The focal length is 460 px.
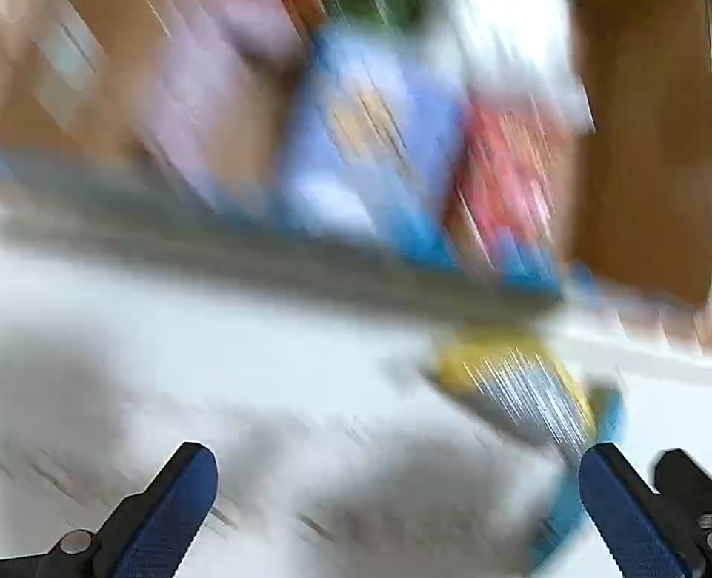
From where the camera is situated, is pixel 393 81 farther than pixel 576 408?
No

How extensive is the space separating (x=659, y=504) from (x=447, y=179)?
0.176 meters

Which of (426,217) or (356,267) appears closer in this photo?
(426,217)

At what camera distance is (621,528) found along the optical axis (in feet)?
0.242

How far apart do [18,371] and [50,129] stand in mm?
132

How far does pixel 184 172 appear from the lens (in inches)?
7.62

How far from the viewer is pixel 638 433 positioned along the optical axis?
300 mm

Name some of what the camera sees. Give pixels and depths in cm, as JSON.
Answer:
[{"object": "red snack bag", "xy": [510, 175], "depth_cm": 21.9}, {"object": "cardboard box", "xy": [637, 107], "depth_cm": 23.6}, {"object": "lilac towel", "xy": [215, 69], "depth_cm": 18.9}, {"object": "blue tissue pack", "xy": [363, 143], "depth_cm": 20.0}]

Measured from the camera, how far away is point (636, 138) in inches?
9.24

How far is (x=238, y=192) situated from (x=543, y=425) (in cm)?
21.4

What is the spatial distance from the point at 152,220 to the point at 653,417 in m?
0.384

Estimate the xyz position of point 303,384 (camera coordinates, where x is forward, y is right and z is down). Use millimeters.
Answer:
(241, -29, 51)

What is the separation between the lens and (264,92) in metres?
0.219

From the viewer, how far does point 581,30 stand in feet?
0.878

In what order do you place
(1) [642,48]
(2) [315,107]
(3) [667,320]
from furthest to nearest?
(3) [667,320], (1) [642,48], (2) [315,107]

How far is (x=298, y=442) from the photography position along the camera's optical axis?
0.240 meters

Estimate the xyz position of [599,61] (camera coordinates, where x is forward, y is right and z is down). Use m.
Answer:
(0.270, 0.174, -0.171)

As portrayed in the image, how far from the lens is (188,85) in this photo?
0.184m
